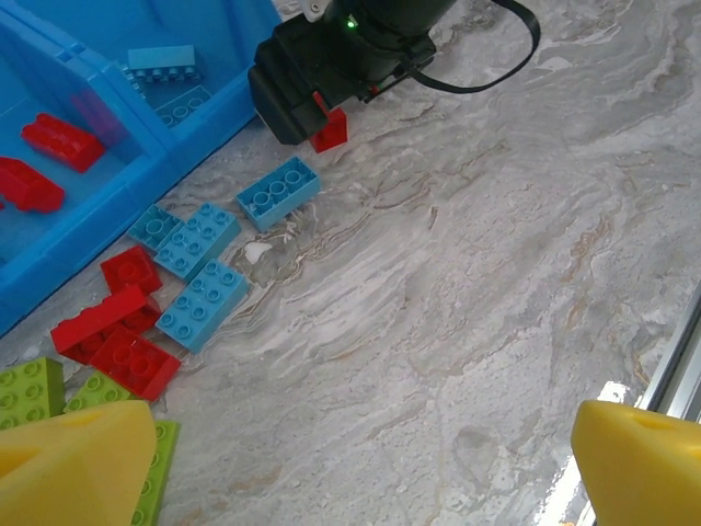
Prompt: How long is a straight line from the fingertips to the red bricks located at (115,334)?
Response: 0.263 m

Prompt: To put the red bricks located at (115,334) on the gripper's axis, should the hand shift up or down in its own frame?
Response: down

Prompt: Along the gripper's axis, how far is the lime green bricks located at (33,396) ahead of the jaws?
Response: 0.142 m

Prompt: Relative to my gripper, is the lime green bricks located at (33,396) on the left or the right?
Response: left

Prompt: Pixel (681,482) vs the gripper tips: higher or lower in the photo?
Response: lower

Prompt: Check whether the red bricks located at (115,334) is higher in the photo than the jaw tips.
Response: yes

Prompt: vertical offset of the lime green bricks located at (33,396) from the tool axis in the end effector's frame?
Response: down 0.126 m

